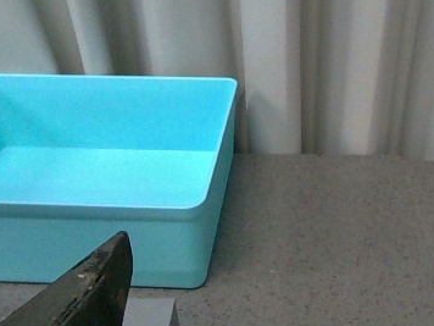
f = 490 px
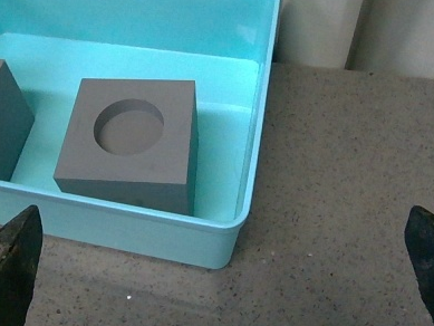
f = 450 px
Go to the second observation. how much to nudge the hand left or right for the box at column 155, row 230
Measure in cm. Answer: 2.2 left
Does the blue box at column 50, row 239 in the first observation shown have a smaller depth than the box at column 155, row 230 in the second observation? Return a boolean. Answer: False
